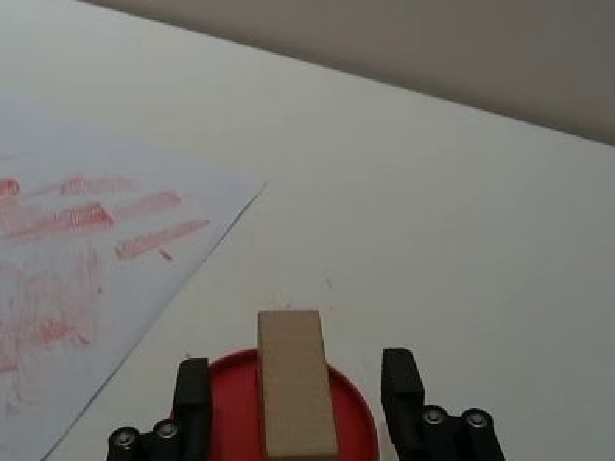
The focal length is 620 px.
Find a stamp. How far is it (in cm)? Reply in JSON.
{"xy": [299, 407], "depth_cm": 15.1}
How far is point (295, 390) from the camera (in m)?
0.154
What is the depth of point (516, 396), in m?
0.222
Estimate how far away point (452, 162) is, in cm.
31.9
